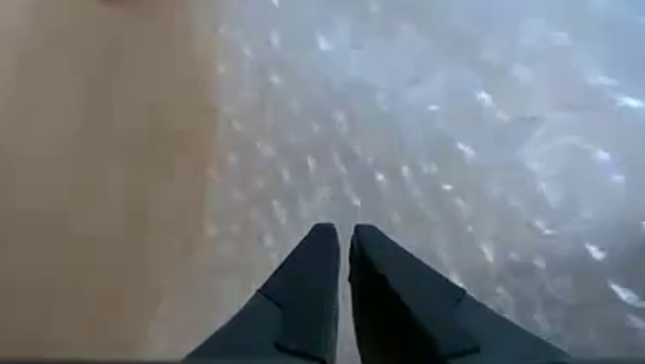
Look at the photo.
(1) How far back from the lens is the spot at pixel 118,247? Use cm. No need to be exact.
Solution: About 16cm.
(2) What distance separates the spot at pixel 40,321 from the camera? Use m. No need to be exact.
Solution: Somewhere near 0.15m.
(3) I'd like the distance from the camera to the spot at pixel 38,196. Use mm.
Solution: Close to 155mm.
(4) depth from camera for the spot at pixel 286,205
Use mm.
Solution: 196mm or so.
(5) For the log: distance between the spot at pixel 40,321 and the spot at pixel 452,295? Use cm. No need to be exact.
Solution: Roughly 13cm.
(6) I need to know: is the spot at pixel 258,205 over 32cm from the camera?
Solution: No.
